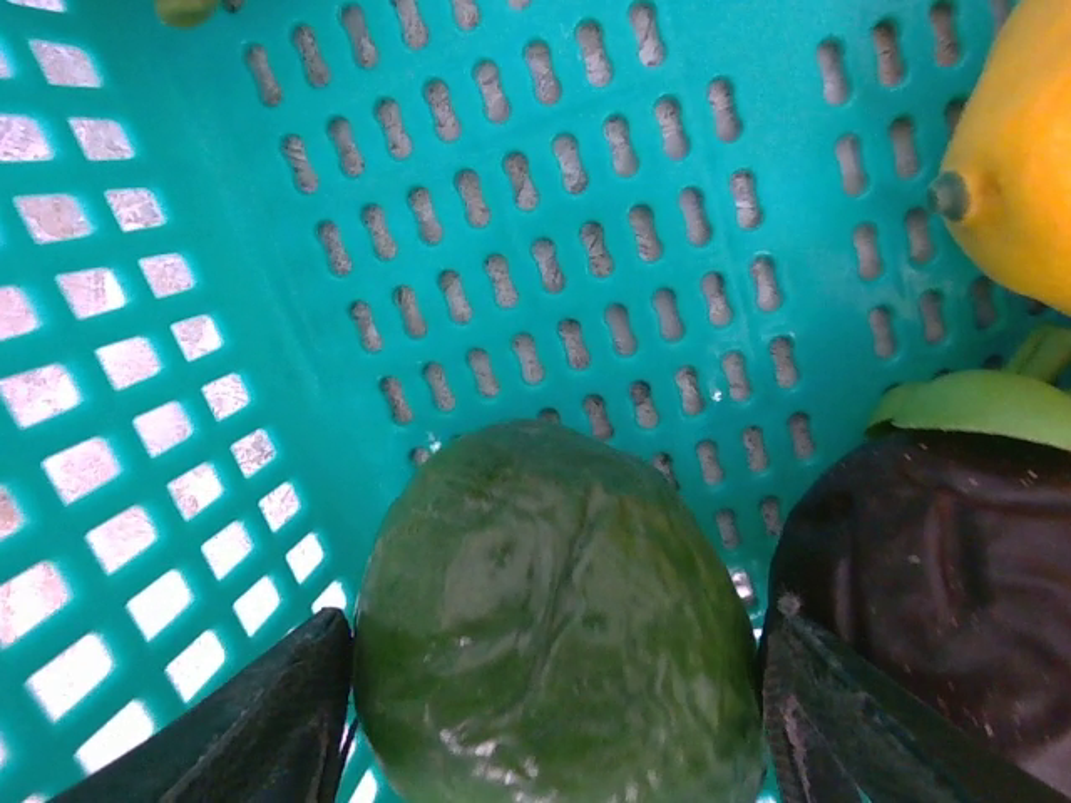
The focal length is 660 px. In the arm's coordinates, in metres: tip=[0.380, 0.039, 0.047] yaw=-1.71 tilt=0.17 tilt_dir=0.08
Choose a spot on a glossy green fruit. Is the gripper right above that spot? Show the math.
Glossy green fruit: at (561, 636)
Spot straight below the gripper: (555, 641)
Gap right in the picture ≈ 0.001 m
Gap up in the picture ≈ 0.008 m
Picture right, in the arm's axes = (cos(yaw), sin(yaw)) = (cos(-1.71), sin(-1.71)) = (-0.139, -0.990)
Picture up, in the arm's axes = (-sin(yaw), cos(yaw)) = (0.990, -0.139)
Move = gap right × picture right + gap up × picture up = 0.001 × (-0.139, -0.990) + 0.008 × (0.990, -0.139) = (0.008, -0.002) m
New position = tip + move = (0.380, 0.039) + (0.008, -0.002) = (0.388, 0.037) m
Distance to move = √(0.008² + (-0.002)²) = 0.008 m
Lined up (within 0.02 m)? 0.008 < 0.02, so yes
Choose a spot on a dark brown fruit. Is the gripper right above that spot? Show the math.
Dark brown fruit: at (937, 569)
Spot straight below the gripper: (555, 641)
Gap right in the picture ≈ 0.049 m
Gap up in the picture ≈ 0.015 m
Picture right, in the arm's axes = (cos(yaw), sin(yaw)) = (cos(-1.71), sin(-1.71)) = (-0.139, -0.990)
Picture up, in the arm's axes = (-sin(yaw), cos(yaw)) = (0.990, -0.139)
Move = gap right × picture right + gap up × picture up = 0.049 × (-0.139, -0.990) + 0.015 × (0.990, -0.139) = (0.008, -0.051) m
New position = tip + move = (0.380, 0.039) + (0.008, -0.051) = (0.388, -0.012) m
Distance to move = √(0.008² + (-0.051)²) = 0.052 m
Lined up (within 0.02 m)? 0.052 ≥ 0.02, so no
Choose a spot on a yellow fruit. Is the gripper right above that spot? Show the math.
Yellow fruit: at (1013, 168)
Spot straight below the gripper: (555, 641)
Gap right in the picture ≈ 0.059 m
Gap up in the picture ≈ 0.065 m
Picture right, in the arm's axes = (cos(yaw), sin(yaw)) = (cos(-1.71), sin(-1.71)) = (-0.139, -0.990)
Picture up, in the arm's axes = (-sin(yaw), cos(yaw)) = (0.990, -0.139)
Move = gap right × picture right + gap up × picture up = 0.059 × (-0.139, -0.990) + 0.065 × (0.990, -0.139) = (0.056, -0.067) m
New position = tip + move = (0.380, 0.039) + (0.056, -0.067) = (0.436, -0.028) m
Distance to move = √(0.056² + (-0.067)²) = 0.087 m
Lined up (within 0.02 m)? 0.087 ≥ 0.02, so no
